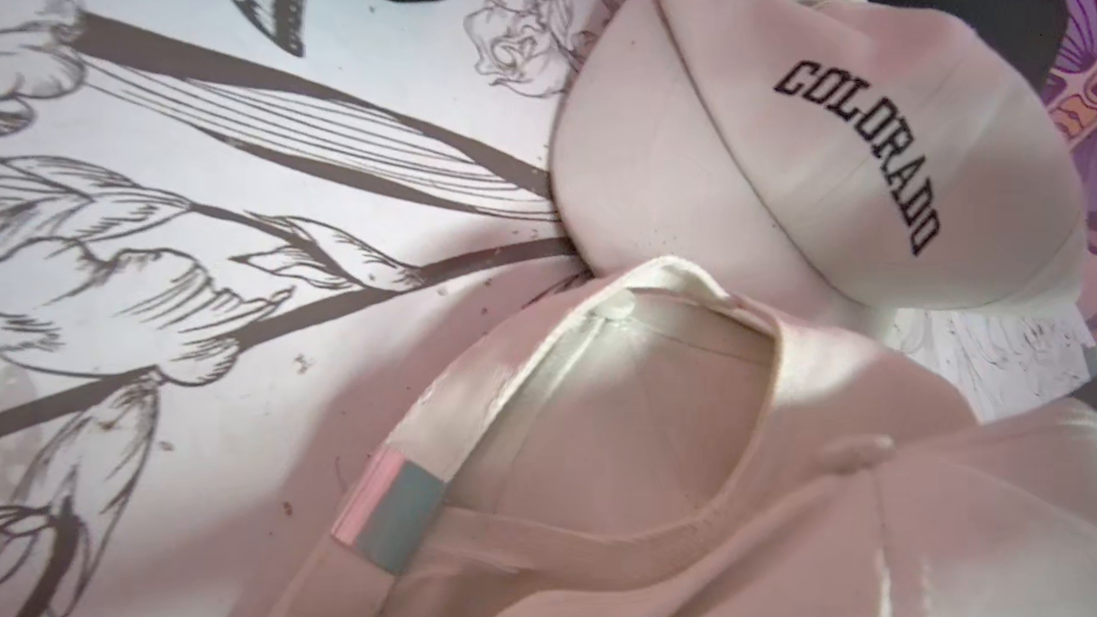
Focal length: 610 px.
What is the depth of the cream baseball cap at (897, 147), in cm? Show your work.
True size ≈ 18.2 cm
Opposite edges: (579, 74), (1081, 190)
Size in pixels = √((1081 - 579)² + (190 - 74)²) = 515 px
Depth = focal length × true size / size in pixels = 610 × 18.2 / 515 = 21.6 cm
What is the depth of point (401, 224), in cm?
16.4
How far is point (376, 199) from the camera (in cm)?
16.2
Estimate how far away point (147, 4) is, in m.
0.143
